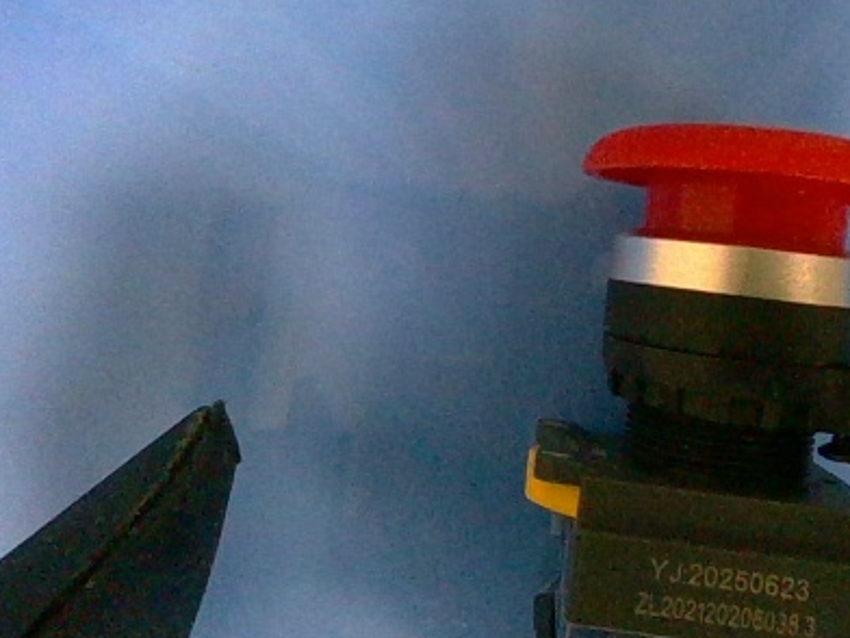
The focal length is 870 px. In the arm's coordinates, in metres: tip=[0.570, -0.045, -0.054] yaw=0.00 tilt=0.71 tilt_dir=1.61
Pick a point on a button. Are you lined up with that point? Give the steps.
Button: pixel (731, 348)
Going straight down, the gripper lands at: (569, 414)
Error right in the picture ≈ 0.015 m
Error up in the picture ≈ 0.007 m
Picture right, in the arm's axes = (cos(yaw), sin(yaw)) = (cos(0.00), sin(0.00)) = (1.000, 0.000)
Picture up, in the arm's axes = (-sin(yaw), cos(yaw)) = (0.000, 1.000)
Move = error right × picture right + error up × picture up = 0.015 × (1.000, 0.000) + 0.007 × (0.000, 1.000) = (0.015, 0.007) m
New position = tip + move = (0.570, -0.045) + (0.015, 0.007) = (0.585, -0.038) m
Length of the move = √(0.015² + 0.007²) = 0.017 m
Lined up (within 0.02 m)? 0.017 < 0.02, so yes
